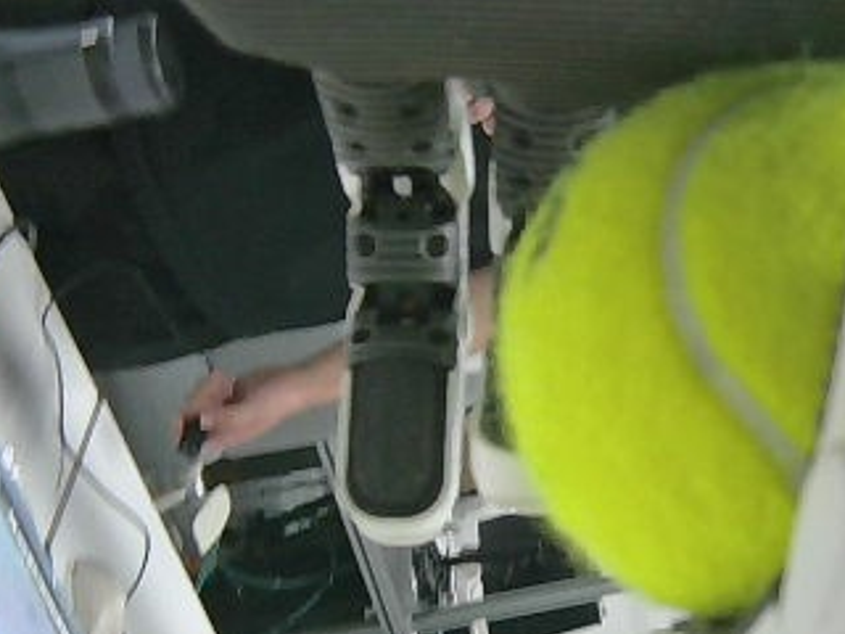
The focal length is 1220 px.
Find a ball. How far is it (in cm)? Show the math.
Pixel: (674, 286)
Edge pixels: (621, 581), (712, 74)
Apparent size = √((712 - 621)² + (581 - 74)²) = 515 px
True size ≈ 4.2 cm
Distance = focal length · true size / apparent size = 1220 · 4.2 / 515 = 9.9 cm
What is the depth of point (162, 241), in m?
1.30
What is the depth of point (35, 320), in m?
1.03
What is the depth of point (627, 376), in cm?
9.5
